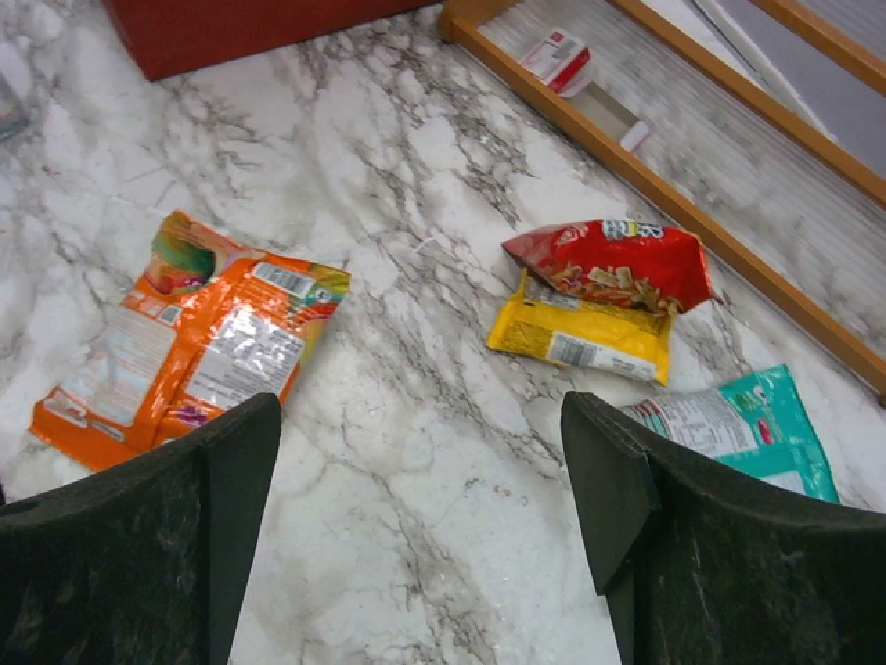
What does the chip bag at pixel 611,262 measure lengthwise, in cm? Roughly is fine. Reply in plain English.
15 cm.
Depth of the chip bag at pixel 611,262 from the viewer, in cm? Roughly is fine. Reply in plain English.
The camera is 33 cm from the chip bag at pixel 611,262.
